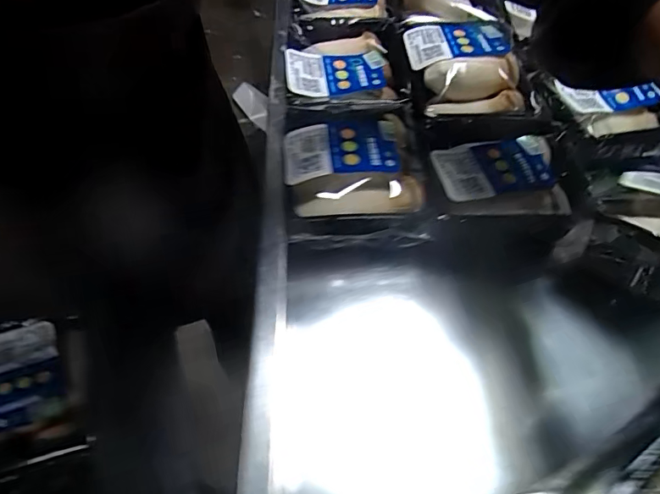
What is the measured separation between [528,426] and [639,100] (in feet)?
1.11

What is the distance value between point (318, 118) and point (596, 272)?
0.27 metres

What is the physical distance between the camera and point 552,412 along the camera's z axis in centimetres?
34.6

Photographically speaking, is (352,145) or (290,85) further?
(290,85)

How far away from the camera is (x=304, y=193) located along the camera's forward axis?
39.3cm

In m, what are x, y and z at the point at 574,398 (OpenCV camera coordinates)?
(0.196, 0.122, 0.380)

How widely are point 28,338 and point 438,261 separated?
0.40 meters

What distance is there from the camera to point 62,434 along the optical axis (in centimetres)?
42.6

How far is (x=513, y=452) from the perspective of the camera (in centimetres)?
33.8

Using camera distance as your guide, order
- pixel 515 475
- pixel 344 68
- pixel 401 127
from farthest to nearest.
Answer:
1. pixel 344 68
2. pixel 401 127
3. pixel 515 475

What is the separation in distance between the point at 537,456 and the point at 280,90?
0.40 m

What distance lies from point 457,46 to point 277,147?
0.676 ft

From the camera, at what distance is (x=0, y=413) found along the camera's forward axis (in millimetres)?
416

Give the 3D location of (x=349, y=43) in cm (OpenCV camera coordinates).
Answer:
(2.1, -22.1, 51.5)

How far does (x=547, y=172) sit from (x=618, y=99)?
134 mm

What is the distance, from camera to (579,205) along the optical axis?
1.270 ft

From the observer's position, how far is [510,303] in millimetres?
412

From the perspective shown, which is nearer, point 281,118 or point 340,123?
point 340,123

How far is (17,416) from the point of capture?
1.367 feet

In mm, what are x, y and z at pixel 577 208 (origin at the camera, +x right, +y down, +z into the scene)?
(202, -32, 388)

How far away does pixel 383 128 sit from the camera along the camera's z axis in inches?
16.58

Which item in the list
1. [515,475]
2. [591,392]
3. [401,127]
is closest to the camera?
[515,475]
